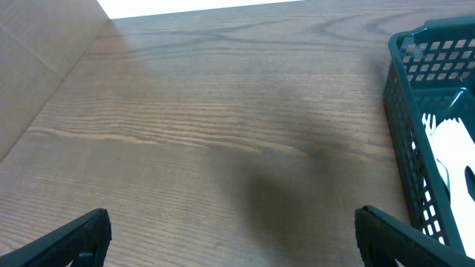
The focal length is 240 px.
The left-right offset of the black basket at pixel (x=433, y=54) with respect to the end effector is 22.4 cm right.
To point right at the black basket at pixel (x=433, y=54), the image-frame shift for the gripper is up.
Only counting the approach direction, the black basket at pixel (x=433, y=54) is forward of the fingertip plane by 21.7 cm.
